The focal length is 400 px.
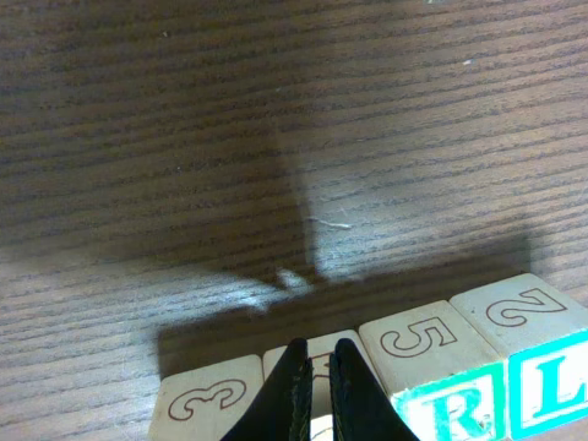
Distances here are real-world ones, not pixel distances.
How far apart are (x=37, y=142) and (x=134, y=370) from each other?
0.066m

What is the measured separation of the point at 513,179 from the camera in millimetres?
113

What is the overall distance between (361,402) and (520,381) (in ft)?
0.186

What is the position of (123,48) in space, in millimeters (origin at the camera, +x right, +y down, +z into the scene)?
(-38, -38, 90)

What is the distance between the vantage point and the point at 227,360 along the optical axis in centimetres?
11.7

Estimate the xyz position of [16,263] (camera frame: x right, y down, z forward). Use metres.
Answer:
(-0.068, 0.011, 0.102)

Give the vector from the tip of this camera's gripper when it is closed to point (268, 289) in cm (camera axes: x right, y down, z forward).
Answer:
(-1.1, -1.4, 1.8)

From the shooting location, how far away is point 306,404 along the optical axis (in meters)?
0.087

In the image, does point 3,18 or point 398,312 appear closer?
point 3,18

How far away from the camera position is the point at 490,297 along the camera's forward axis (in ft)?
0.382

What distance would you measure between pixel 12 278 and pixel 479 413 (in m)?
0.123

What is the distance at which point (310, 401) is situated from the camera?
3.61 inches

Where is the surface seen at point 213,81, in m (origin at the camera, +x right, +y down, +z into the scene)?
(-0.019, -0.033, 0.094)

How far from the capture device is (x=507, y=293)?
0.381 feet

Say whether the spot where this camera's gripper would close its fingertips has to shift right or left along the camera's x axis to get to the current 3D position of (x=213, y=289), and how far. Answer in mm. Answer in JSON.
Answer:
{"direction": "left", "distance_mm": 26}

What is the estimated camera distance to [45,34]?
0.287ft

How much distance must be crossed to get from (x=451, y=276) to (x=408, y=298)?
0.049ft

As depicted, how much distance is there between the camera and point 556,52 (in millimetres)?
103

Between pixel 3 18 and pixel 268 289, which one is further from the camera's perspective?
pixel 268 289

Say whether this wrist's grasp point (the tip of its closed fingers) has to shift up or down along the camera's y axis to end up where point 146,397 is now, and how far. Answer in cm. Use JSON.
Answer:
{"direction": "down", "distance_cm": 1.8}

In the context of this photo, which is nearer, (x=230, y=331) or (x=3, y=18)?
(x=3, y=18)

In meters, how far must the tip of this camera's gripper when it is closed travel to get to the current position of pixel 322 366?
0.012

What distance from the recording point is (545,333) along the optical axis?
0.319 ft

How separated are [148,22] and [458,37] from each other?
7.4cm

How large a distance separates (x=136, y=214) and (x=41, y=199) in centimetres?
2.2
